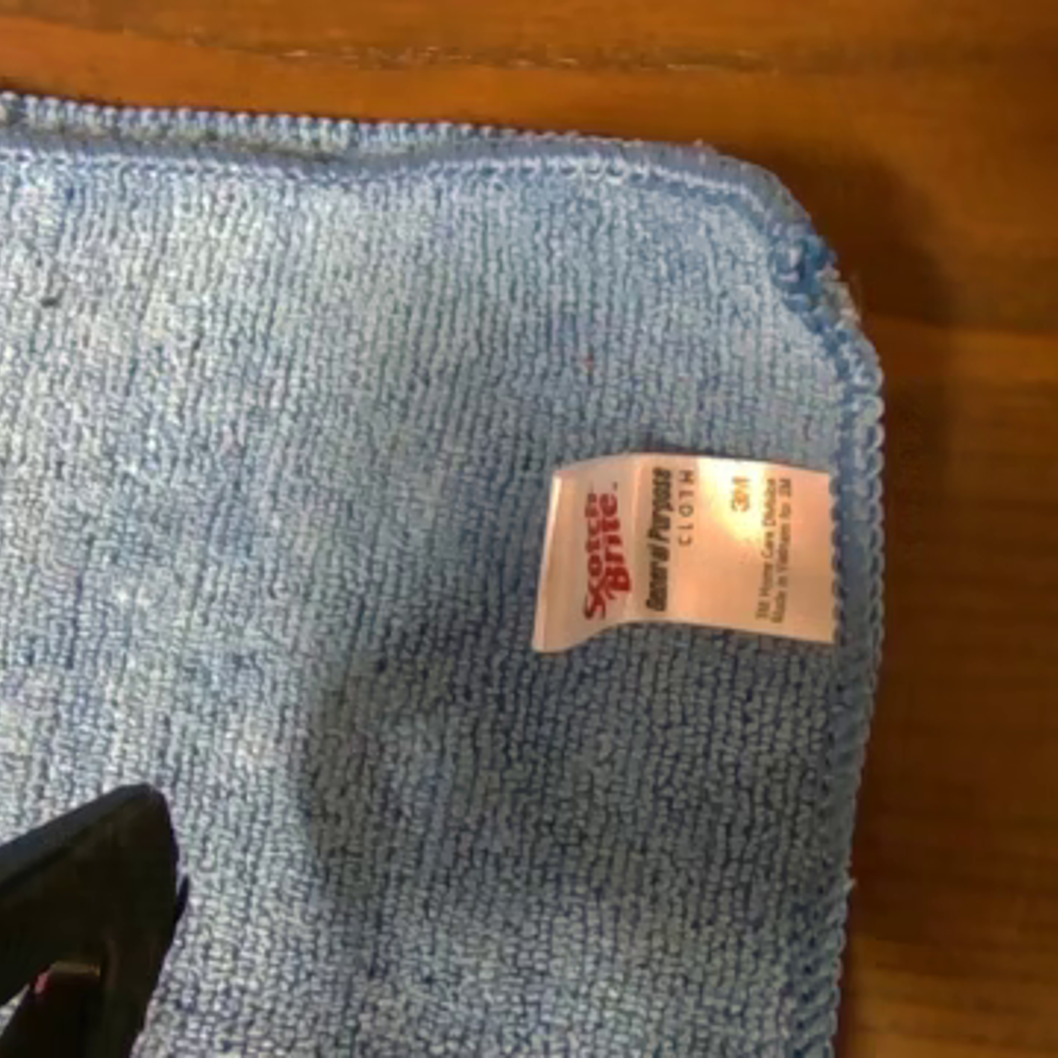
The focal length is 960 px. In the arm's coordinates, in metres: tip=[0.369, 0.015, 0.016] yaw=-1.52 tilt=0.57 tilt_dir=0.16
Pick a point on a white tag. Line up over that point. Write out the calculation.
White tag: pixel (689, 533)
Going straight down, the gripper lands at: (640, 846)
Offset right in the image ≈ 0.006 m
Offset up in the image ≈ 0.036 m
Image right, in the arm's axes = (cos(yaw), sin(yaw)) = (cos(-1.52), sin(-1.52)) = (0.051, -0.999)
Image up, in the arm's axes = (-sin(yaw), cos(yaw)) = (0.999, 0.051)
Move = offset right × image right + offset up × image up = 0.006 × (0.051, -0.999) + 0.036 × (0.999, 0.051) = (0.036, -0.004) m
Goal = tip + move = (0.369, 0.015) + (0.036, -0.004) = (0.405, 0.011) m
Length of the move = √(0.036² + (-0.004)²) = 0.036 m
Lined up to begin with (within 0.02 m)? 0.036 ≥ 0.02, so no
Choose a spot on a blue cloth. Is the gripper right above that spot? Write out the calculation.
Blue cloth: pixel (160, 371)
Going straight down, the gripper lands at: (640, 846)
Offset right in the image ≈ -0.062 m
Offset up in the image ≈ 0.058 m
Image right, in the arm's axes = (cos(yaw), sin(yaw)) = (cos(-1.52), sin(-1.52)) = (0.051, -0.999)
Image up, in the arm's axes = (-sin(yaw), cos(yaw)) = (0.999, 0.051)
Move = offset right × image right + offset up × image up = -0.062 × (0.051, -0.999) + 0.058 × (0.999, 0.051) = (0.055, 0.065) m
Goal = tip + move = (0.369, 0.015) + (0.055, 0.065) = (0.424, 0.080) m
Length of the move = √(0.055² + 0.065²) = 0.085 m
Lined up (within 0.02 m)? 0.085 ≥ 0.02, so no
